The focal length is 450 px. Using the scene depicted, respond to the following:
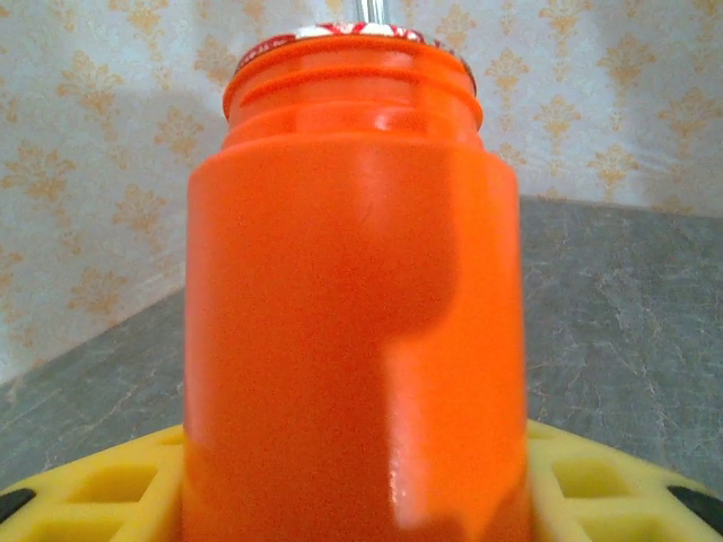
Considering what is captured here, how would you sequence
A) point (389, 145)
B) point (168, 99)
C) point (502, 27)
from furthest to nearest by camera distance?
point (502, 27) → point (168, 99) → point (389, 145)

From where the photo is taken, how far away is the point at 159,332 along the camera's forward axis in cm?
43.3

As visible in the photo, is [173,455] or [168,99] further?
[168,99]

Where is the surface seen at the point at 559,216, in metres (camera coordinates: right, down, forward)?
(0.245, -0.067, 0.533)

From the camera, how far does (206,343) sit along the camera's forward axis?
0.057m

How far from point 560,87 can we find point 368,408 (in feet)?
2.053

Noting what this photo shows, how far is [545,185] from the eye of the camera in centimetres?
63.1

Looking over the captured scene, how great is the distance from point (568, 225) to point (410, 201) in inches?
20.28

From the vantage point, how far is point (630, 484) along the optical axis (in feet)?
0.199

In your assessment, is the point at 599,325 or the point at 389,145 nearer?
the point at 389,145

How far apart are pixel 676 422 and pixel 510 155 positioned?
0.465 m

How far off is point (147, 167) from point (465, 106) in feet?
1.545

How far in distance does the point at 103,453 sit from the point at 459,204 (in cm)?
6.7

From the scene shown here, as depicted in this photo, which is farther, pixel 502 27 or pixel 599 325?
pixel 502 27

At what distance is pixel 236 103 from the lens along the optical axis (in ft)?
0.213

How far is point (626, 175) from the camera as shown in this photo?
561 millimetres

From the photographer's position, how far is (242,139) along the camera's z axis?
0.198 ft

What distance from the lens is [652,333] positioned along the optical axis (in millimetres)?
327

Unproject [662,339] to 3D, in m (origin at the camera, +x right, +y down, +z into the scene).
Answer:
(0.223, 0.049, 0.320)

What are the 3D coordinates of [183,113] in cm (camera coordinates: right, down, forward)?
(-18.9, -17.4, 48.4)

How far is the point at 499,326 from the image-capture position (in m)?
0.058

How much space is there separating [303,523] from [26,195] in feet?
1.478

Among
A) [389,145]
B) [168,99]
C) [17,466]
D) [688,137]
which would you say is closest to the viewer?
[389,145]
